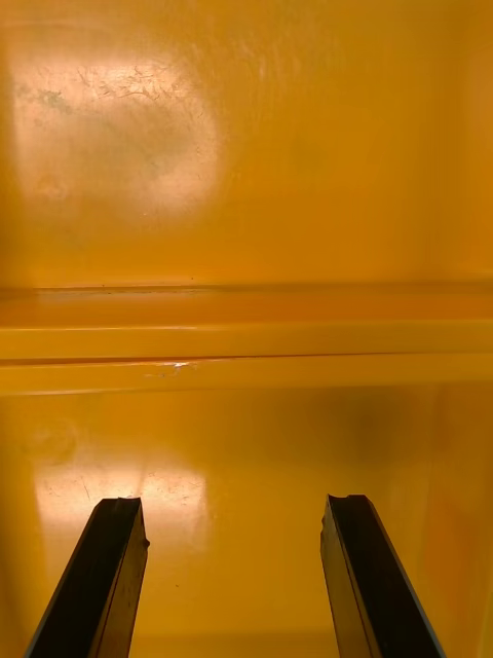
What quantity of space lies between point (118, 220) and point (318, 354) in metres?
0.133

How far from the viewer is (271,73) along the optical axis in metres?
0.207

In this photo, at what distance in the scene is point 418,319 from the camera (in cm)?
17.5

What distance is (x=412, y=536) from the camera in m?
0.281

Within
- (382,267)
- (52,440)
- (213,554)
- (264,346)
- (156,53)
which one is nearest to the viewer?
(264,346)

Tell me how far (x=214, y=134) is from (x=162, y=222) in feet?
0.179

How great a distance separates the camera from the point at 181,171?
219 mm

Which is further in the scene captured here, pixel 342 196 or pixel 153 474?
pixel 153 474

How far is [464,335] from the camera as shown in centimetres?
17.6

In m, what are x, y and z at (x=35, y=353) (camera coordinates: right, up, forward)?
(-0.090, -0.015, 0.179)

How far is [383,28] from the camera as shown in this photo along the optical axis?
0.202m

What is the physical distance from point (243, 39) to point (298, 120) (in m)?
0.048

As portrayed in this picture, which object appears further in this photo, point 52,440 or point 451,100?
point 52,440

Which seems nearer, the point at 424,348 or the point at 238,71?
the point at 424,348

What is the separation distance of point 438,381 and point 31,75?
25.2cm

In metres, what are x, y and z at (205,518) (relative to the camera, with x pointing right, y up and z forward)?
(-0.021, -0.137, 0.276)

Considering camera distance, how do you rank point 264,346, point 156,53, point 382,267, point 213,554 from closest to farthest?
point 264,346, point 156,53, point 382,267, point 213,554

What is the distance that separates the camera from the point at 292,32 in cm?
20.2

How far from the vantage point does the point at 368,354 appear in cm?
17.9

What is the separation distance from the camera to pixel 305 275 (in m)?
0.234

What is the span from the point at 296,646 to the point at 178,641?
9.1cm

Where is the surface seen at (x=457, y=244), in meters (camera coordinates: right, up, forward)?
(0.127, 0.043, 0.230)

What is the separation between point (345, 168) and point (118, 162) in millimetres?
123
